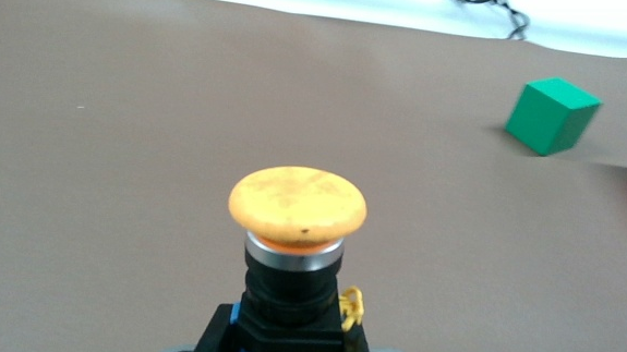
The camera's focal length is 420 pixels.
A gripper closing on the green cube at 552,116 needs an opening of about 3 inches.
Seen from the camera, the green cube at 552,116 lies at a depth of 14 inches.
